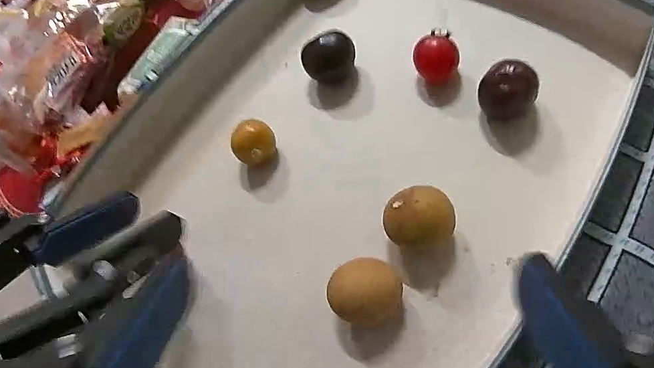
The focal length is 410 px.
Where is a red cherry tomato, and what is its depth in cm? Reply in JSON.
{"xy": [434, 54], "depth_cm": 18.3}
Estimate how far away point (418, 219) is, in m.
0.14
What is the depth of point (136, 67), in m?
0.50
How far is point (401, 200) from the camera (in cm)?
14.9
